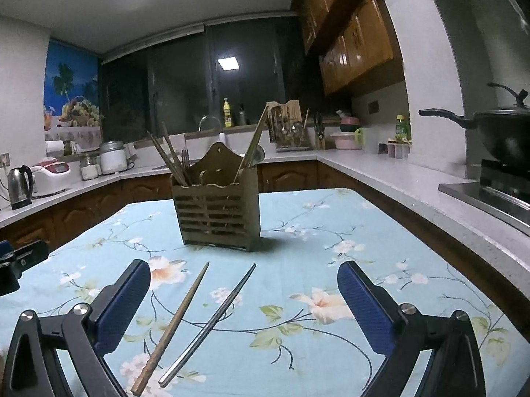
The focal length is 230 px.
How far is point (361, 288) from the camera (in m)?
0.081
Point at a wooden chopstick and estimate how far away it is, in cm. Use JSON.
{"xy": [165, 340], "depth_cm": 18.7}
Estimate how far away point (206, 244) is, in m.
0.410
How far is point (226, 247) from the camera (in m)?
0.394
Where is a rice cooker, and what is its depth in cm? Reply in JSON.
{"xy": [112, 155], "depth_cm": 176.0}
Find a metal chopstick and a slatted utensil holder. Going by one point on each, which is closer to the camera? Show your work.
Metal chopstick: at (169, 374), depth ≈ 14.4 cm
Slatted utensil holder: at (218, 211), depth ≈ 37.7 cm
Depths: 14.4 < 37.7
Closer to the camera: metal chopstick
